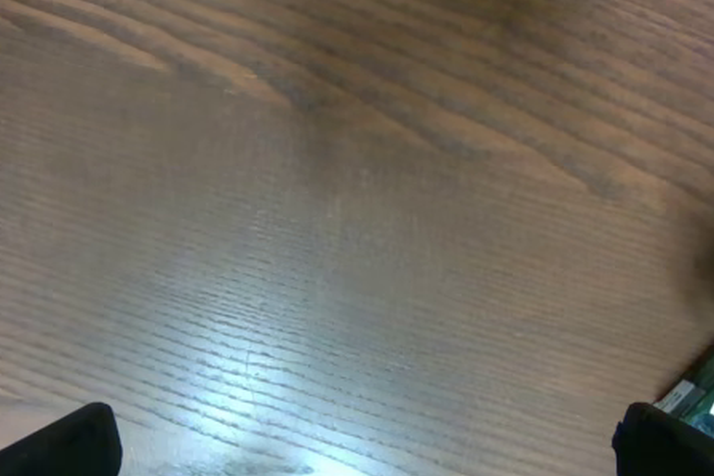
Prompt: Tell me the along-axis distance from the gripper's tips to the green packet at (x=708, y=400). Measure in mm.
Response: It's 132 millimeters.

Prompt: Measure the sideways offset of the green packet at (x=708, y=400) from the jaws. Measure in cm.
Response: Something like 17.7 centimeters to the right.

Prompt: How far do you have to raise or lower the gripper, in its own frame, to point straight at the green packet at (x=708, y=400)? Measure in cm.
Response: Move the gripper 11.2 centimeters down.

